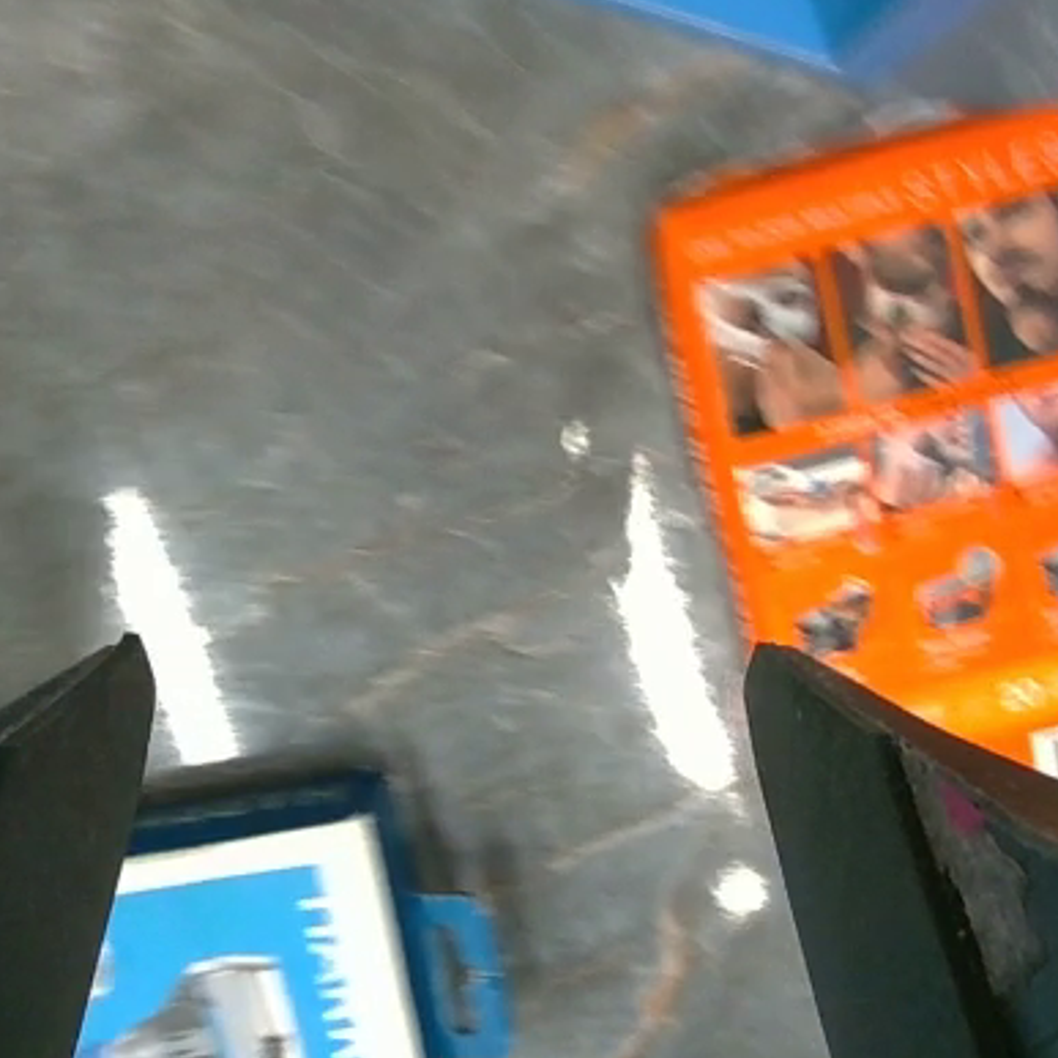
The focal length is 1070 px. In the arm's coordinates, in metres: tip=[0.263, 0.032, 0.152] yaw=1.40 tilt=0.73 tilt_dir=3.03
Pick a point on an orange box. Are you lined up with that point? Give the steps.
Orange box: at (898, 364)
Spot straight below the gripper: (475, 519)
Error right in the image ≈ 0.104 m
Error up in the image ≈ 0.042 m
Image right, in the arm's axes = (cos(yaw), sin(yaw)) = (cos(1.40), sin(1.40)) = (0.170, 0.985)
Image up, in the arm's axes = (-sin(yaw), cos(yaw)) = (-0.985, 0.170)
Move = error right · image right + error up · image up = 0.104 · (0.170, 0.985) + 0.042 · (-0.985, 0.170) = (-0.024, 0.110) m
New position = tip + move = (0.263, 0.032) + (-0.024, 0.110) = (0.239, 0.142) m
Distance to move = √((-0.024)² + 0.110²) = 0.113 m
Lined up (within 0.02 m)? 0.113 ≥ 0.02, so no
